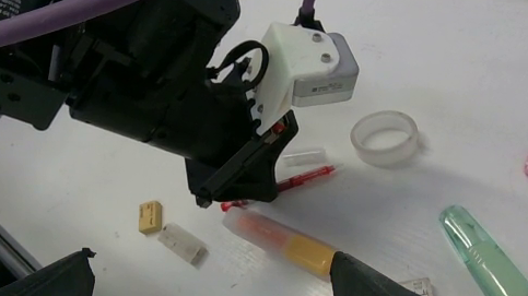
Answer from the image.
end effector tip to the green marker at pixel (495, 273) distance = 24.0 cm
